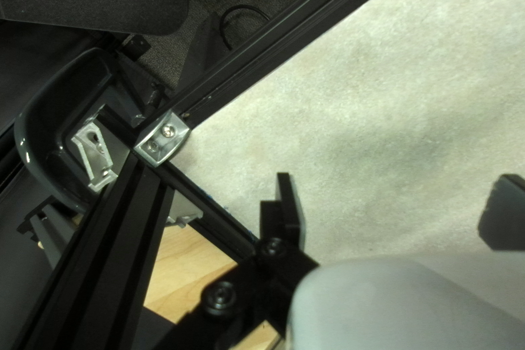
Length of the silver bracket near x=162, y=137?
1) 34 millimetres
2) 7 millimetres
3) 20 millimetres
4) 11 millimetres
1) 34 millimetres
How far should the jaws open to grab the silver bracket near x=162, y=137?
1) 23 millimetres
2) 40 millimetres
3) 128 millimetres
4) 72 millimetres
1) 23 millimetres
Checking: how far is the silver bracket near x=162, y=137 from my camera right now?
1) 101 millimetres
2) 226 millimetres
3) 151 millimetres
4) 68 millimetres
2) 226 millimetres
